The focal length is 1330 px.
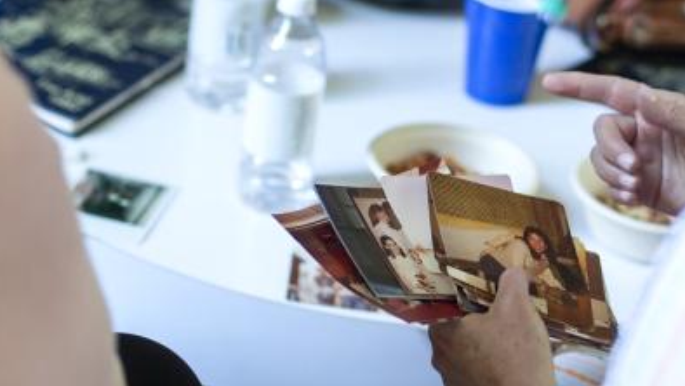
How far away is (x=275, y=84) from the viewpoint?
1.35m

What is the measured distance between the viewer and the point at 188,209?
1.33 m

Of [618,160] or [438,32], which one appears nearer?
[618,160]

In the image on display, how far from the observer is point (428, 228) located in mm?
1160

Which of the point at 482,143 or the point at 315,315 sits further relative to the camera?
the point at 482,143

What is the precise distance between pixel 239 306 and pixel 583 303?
31 centimetres

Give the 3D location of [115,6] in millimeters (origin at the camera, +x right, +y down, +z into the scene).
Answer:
(-278, -230, 1673)

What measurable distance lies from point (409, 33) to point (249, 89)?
1.28 feet

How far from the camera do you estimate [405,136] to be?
1.42 meters

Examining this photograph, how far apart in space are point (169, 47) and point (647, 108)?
0.61 metres

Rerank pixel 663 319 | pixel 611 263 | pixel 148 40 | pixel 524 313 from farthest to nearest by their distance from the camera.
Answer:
1. pixel 148 40
2. pixel 611 263
3. pixel 524 313
4. pixel 663 319

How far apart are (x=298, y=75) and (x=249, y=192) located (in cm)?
13

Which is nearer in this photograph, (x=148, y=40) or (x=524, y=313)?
(x=524, y=313)

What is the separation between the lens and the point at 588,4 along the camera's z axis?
1706 mm

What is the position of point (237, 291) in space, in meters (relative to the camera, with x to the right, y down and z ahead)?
(-0.09, 0.09, 1.22)

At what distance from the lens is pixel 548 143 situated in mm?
1522

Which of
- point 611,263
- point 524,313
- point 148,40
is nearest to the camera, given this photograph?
point 524,313

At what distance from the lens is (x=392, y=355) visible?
1.25 m

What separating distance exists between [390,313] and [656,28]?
2.45ft

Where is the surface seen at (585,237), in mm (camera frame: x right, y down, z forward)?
(249, 46, 1352)

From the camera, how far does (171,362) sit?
45.5 inches

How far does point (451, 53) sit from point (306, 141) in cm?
40

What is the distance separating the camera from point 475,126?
154cm
